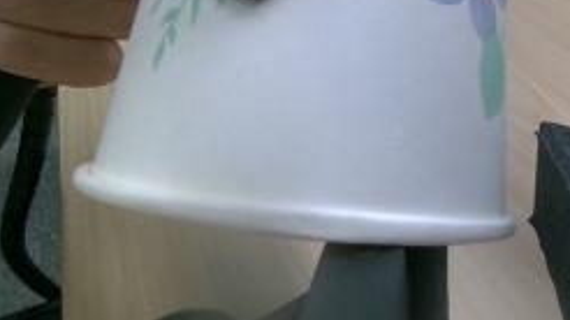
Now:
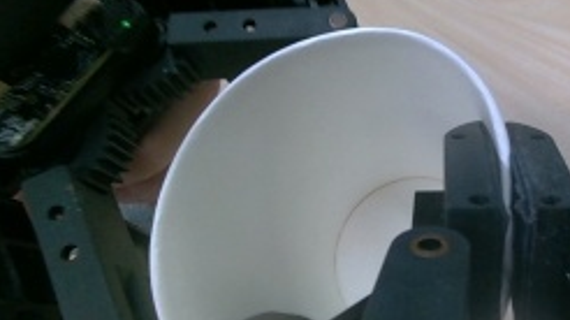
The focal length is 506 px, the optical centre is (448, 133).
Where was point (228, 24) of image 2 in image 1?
moved
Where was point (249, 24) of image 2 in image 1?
out of view
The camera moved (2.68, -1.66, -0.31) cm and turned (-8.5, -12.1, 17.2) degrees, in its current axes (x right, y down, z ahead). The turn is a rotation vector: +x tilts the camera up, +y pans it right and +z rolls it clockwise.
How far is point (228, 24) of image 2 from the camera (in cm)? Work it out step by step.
Same point in image 1: it moved, so can't triangulate
Depth ≈ 13.3 cm
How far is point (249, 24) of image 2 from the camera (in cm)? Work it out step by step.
Same point in image 1: out of view, so can't triangulate
Depth ≈ 13.5 cm
